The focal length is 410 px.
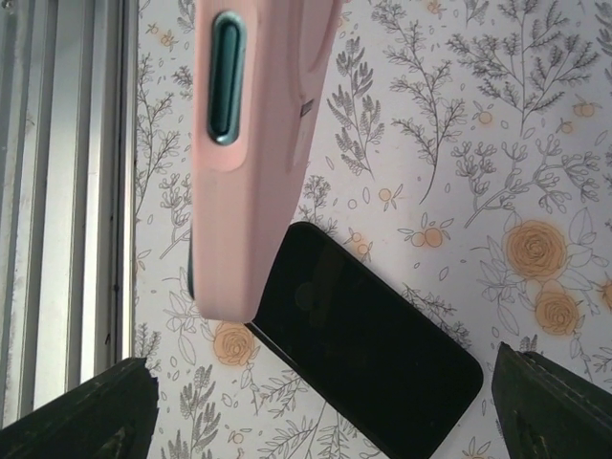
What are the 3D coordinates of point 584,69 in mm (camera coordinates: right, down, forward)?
(197, -113, 279)

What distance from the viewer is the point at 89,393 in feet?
0.247

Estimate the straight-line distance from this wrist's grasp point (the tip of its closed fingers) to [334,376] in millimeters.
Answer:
157

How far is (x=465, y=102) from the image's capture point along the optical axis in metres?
0.283

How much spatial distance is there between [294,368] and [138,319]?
10.9 centimetres

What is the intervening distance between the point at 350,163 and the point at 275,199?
7.96 inches

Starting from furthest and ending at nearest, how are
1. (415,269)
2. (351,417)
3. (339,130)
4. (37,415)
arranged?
1. (339,130)
2. (415,269)
3. (351,417)
4. (37,415)

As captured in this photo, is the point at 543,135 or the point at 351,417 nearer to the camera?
the point at 351,417

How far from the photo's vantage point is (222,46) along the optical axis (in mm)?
61

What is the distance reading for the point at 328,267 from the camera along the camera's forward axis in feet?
0.847

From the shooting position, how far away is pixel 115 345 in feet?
0.899

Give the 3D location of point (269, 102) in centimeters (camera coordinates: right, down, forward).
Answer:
(-0.6, -2.0, 6.6)

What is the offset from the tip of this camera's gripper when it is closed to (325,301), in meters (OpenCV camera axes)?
(0.006, 0.010, 0.158)

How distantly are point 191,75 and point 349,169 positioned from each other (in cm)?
14.0

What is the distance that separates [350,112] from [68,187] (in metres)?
0.206

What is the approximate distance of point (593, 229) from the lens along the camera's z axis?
255 mm

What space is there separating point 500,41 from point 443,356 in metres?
0.226

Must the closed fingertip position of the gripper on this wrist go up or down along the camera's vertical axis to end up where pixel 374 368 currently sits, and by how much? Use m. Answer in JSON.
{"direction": "down", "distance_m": 0.048}

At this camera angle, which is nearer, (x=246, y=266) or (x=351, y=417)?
(x=246, y=266)

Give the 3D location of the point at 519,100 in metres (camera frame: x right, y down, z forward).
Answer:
(0.149, -0.090, 0.279)

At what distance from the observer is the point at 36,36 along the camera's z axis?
32.7 centimetres

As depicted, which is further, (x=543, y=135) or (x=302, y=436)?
(x=543, y=135)

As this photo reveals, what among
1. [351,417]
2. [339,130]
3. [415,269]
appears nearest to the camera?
[351,417]

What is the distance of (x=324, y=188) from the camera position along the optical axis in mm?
280

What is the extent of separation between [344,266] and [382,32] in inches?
7.00

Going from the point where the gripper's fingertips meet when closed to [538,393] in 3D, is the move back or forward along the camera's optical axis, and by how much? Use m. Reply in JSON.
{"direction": "back", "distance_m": 0.020}

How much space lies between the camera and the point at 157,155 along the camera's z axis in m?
0.298
